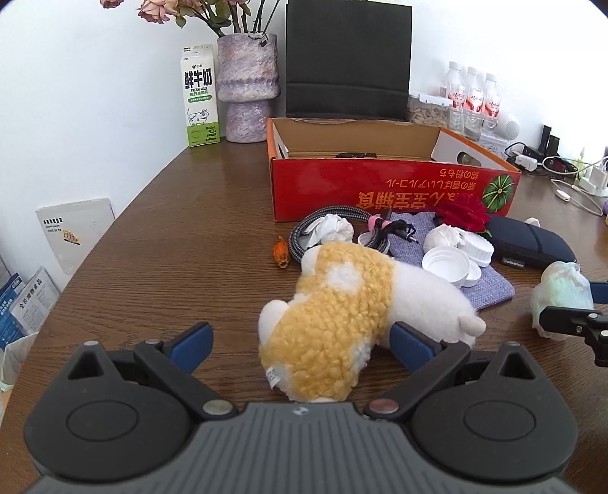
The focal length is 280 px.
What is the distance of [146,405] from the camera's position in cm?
5.3

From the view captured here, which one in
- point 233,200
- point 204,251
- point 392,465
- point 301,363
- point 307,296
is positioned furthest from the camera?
point 233,200

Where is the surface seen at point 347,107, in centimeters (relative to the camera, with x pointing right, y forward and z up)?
(9.4, 52.5, 30.2)

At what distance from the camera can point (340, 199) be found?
28.8 cm

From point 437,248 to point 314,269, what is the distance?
130 millimetres

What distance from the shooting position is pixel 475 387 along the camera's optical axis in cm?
5.9

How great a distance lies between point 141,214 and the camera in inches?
12.87

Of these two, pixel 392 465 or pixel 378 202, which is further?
pixel 378 202

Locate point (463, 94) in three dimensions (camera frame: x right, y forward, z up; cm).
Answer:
(40.1, 53.5, 39.7)

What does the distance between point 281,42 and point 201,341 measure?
650mm

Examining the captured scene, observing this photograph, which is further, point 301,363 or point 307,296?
point 307,296

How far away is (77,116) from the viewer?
1.862ft

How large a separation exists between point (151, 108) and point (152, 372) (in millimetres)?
753

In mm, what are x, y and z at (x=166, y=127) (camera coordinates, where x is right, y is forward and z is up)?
(-354, 632, 333)

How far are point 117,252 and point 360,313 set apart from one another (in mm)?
260

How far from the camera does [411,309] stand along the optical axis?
0.148m

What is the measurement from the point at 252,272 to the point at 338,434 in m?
0.196

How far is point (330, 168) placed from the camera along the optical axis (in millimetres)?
264

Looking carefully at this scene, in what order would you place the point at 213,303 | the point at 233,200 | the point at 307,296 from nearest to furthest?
the point at 307,296 < the point at 213,303 < the point at 233,200

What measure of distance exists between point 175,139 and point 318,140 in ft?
1.384

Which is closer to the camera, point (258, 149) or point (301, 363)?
point (301, 363)

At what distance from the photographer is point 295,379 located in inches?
4.67

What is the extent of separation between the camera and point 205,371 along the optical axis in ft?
0.532
